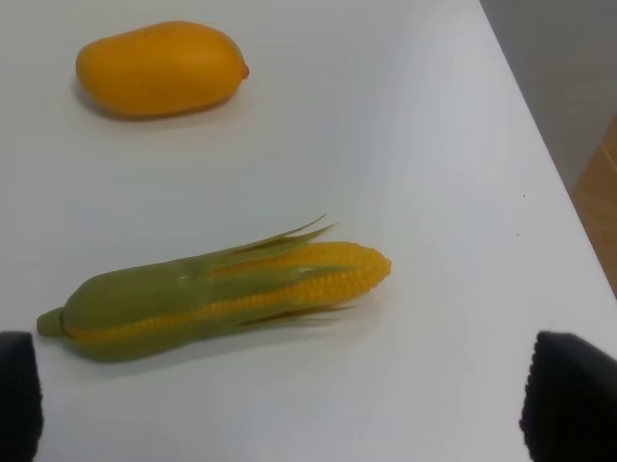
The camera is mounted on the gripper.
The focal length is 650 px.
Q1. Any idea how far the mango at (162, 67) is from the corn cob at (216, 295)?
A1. 17.3cm

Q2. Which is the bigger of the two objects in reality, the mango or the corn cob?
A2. The corn cob

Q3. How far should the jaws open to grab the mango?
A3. 6.3cm

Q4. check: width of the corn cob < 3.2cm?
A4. No

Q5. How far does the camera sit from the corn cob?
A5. 36.4cm

